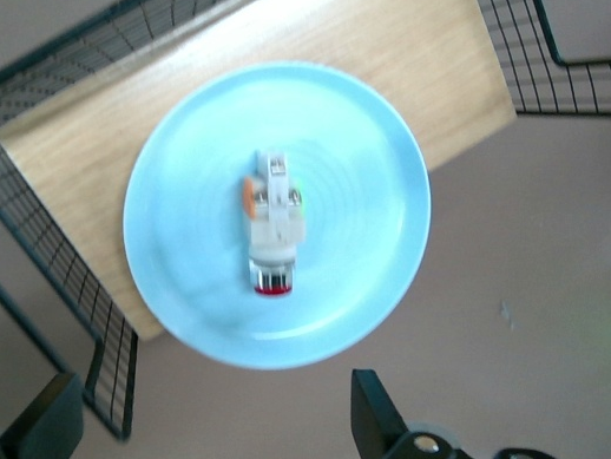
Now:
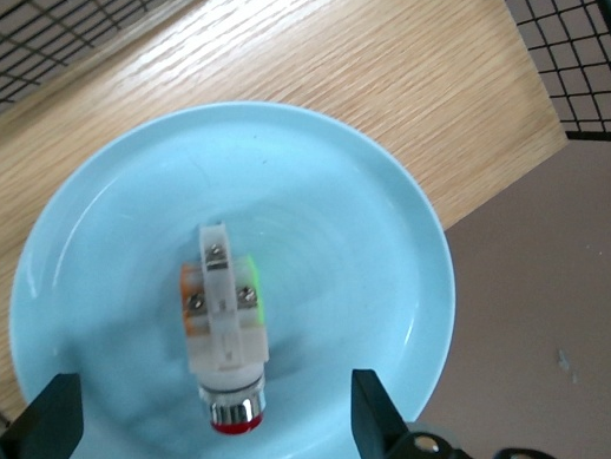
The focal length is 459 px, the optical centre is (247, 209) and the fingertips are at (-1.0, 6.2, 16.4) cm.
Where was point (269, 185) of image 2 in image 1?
[308, 127]
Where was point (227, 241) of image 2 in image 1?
[285, 157]
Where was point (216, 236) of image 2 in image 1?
[278, 153]
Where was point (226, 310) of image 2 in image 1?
[280, 203]
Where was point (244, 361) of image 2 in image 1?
[288, 242]
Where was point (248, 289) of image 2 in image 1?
[296, 192]
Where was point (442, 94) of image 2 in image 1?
[433, 75]
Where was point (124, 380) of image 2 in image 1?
[191, 263]
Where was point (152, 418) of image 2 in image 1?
[208, 292]
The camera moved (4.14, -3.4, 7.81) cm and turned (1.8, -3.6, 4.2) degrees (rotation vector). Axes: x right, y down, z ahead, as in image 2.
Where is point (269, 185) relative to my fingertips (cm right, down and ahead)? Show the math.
Match in image 1: (308, 127)
Lens distortion: small
Corrected for the turn = (308, 127) rotated by (-1.8, 3.6, -4.2) degrees = (332, 136)
Disparity in x = 332 − 269 = 63 px
Pixels from centre = 332 − 247 = 85 px
Depth = (focal length × move right − pixels from centre × move ahead) ÷ disparity = (459 × 4.14 − 85 × 7.81) ÷ 63 = (1900.26 − 663.85) ÷ 63 = 1236.41 ÷ 63 = 19.6 cm
Right of the camera = (x − centre x) × depth ÷ focal length = (269 − 247) × 19.6 ÷ 459 = 0.9 cm
Down from the camera = (y − centre y) × depth ÷ focal length = (185 − 209) × 19.6 ÷ 459 = -1.0 cm
Offset = (right, down, depth) − fingertips = (0.9, -1.0, 19.6) − (-1.0, 6.2, 16.4) = (1.9, -7.2, 3.2) cm
Is that point where the fingertips would close? no
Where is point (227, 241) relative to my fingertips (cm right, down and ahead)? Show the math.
Match in image 1: (285, 157)
Lens distortion: small
Corrected for the turn = (285, 157) rotated by (-1.8, 3.6, -4.2) degrees = (311, 168)
Disparity in x = 311 − 227 = 84 px
Pixels from centre = 311 − 247 = 64 px
Depth = (focal length × move right − pixels from centre × move ahead) ÷ disparity = (459 × 4.14 − 64 × 7.81) ÷ 84 = (1900.26 − 499.84) ÷ 84 = 1400.42 ÷ 84 = 16.7 cm
Right of the camera = (x − centre x) × depth ÷ focal length = (227 − 247) × 16.7 ÷ 459 = -0.7 cm
Down from the camera = (y − centre y) × depth ÷ focal length = (241 − 209) × 16.7 ÷ 459 = 1.2 cm
Offset = (right, down, depth) − fingertips = (-0.7, 1.2, 16.7) − (-1.0, 6.2, 16.4) = (0.3, -5.0, 0.3) cm
Is that point where the fingertips would close? no
